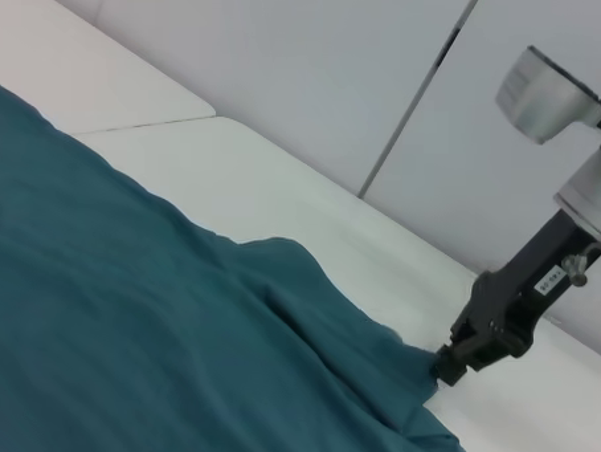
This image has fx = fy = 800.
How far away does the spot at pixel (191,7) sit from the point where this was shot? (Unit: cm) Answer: 89.3cm
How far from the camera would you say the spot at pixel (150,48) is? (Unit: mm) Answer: 923mm
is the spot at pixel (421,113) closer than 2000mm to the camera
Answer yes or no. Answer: yes
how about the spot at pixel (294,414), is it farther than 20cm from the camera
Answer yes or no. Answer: yes
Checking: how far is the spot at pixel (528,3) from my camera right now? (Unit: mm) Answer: 763mm
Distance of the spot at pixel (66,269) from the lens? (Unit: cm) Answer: 47.0cm
